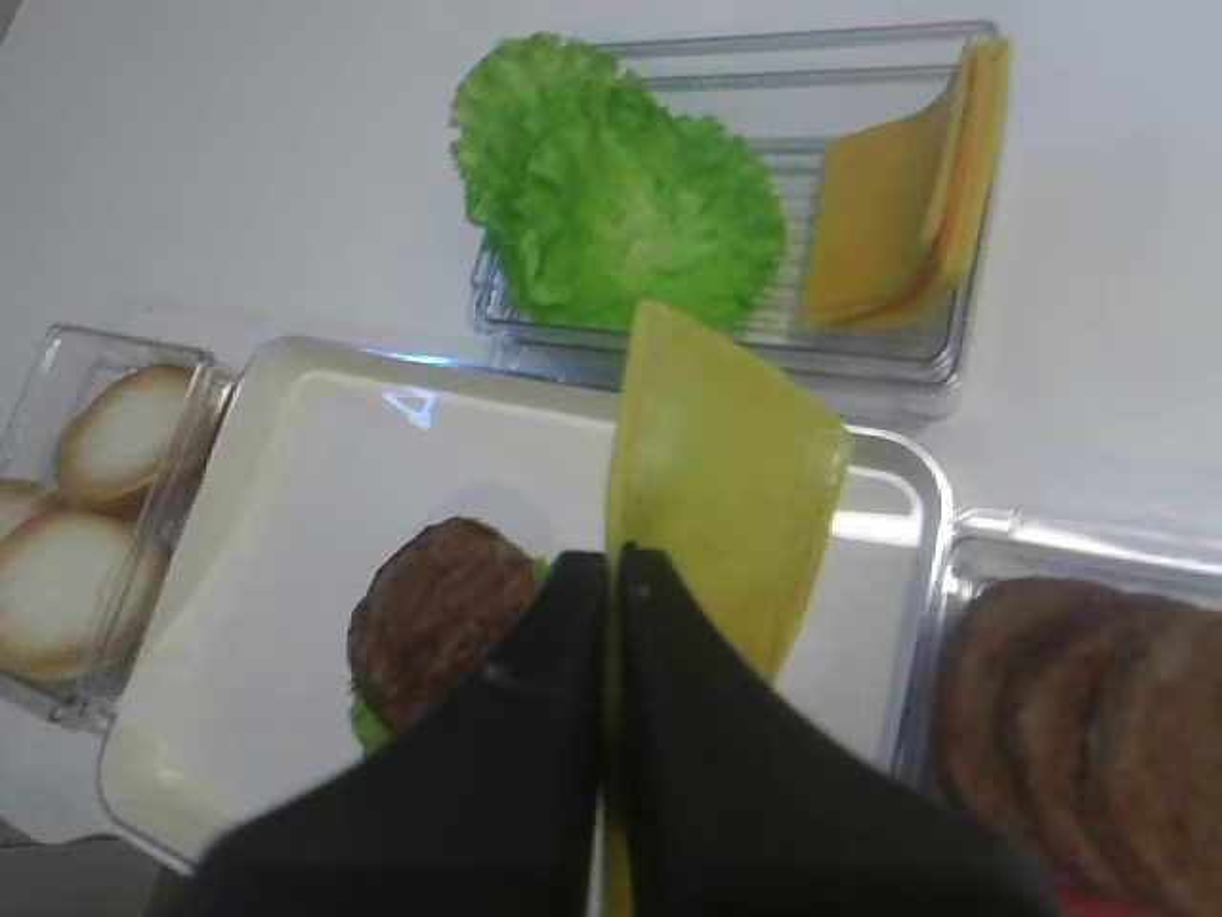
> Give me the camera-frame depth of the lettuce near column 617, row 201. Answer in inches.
Maybe 16in.
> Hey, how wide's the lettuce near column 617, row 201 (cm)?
Around 14cm, I'd say.
